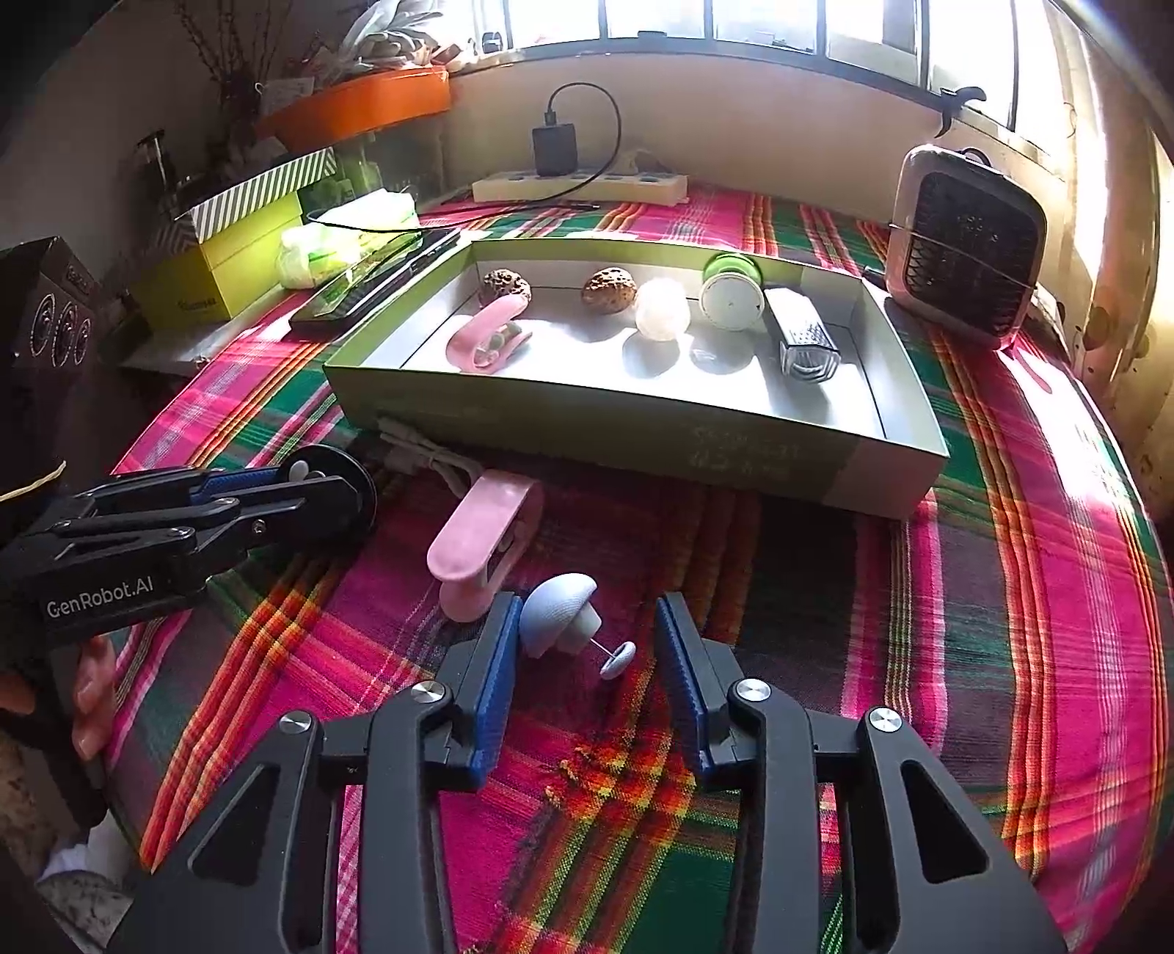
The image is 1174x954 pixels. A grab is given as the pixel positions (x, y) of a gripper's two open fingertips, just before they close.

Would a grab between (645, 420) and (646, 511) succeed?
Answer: Yes

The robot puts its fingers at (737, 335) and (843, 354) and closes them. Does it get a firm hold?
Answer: Yes

